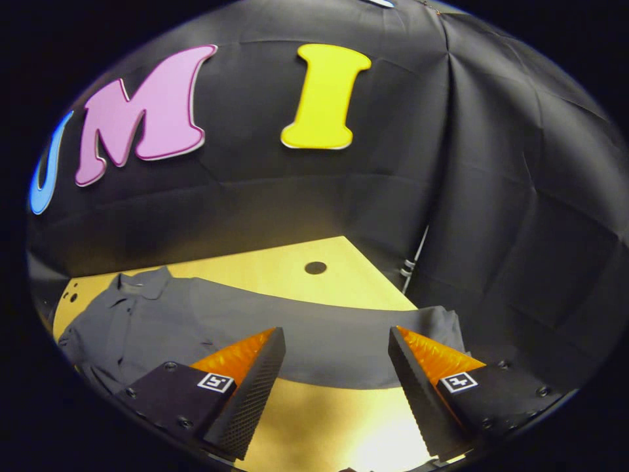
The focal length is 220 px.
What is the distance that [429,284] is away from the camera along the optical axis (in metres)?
0.582

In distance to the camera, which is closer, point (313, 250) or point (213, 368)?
point (213, 368)

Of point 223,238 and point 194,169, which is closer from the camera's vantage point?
point 194,169

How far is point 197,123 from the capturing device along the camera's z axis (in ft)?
0.998

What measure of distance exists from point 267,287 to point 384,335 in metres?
0.267

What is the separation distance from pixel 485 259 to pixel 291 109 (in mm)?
644

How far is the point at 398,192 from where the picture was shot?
571 millimetres

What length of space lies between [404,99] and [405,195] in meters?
0.322

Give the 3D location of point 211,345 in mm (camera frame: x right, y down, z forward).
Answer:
(-173, 195, 266)

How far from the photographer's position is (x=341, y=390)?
0.683 feet

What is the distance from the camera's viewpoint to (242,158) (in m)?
0.395

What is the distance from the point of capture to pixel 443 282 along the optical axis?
538 mm

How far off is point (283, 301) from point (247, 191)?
280 mm

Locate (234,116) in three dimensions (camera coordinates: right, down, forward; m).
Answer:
(-0.162, -0.262, 0.326)

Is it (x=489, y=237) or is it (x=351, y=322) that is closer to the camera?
(x=351, y=322)

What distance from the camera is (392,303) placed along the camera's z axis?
377 mm

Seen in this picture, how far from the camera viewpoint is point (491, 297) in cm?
42.5
